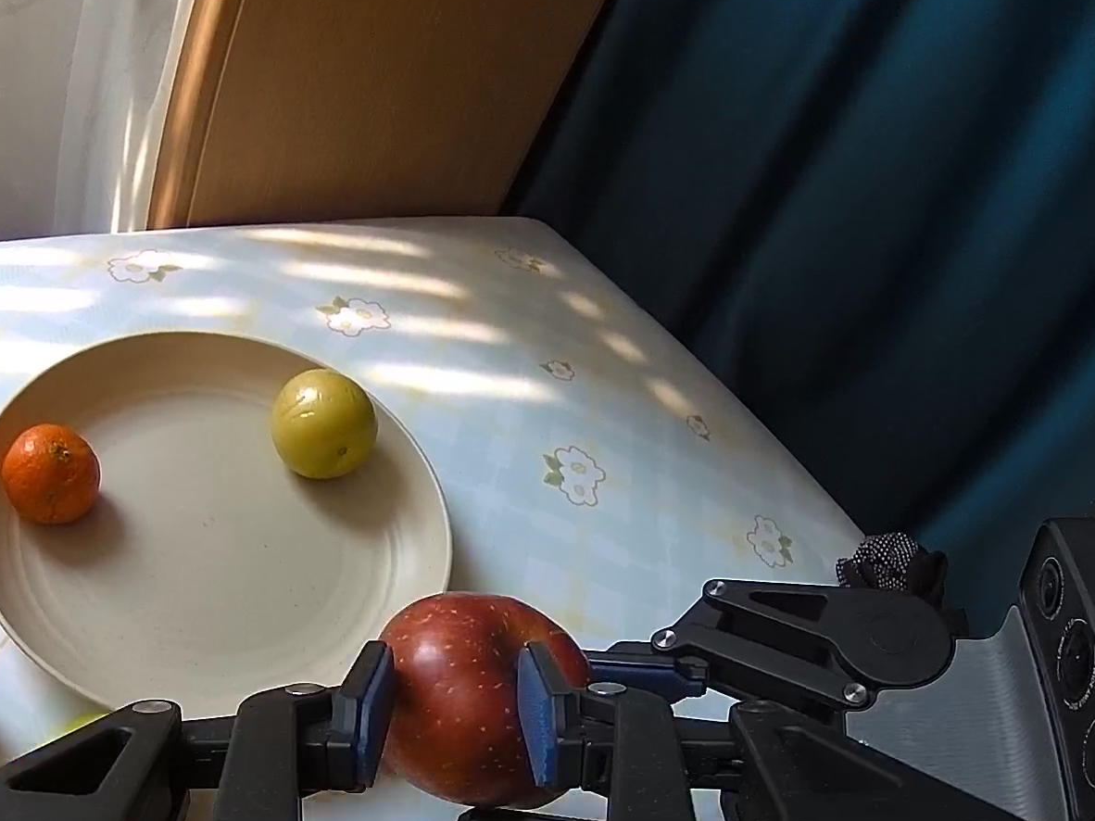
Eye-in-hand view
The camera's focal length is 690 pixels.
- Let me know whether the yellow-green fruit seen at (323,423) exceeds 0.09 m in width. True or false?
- False.
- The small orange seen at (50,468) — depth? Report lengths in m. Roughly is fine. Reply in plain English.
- Its depth is about 0.22 m.
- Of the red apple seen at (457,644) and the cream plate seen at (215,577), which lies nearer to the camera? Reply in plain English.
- Looks like the red apple.
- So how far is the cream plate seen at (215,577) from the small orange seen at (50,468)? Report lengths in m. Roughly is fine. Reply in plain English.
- Looks like 0.08 m.
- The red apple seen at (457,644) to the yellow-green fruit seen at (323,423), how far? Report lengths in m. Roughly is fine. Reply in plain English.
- About 0.16 m, straight-line.
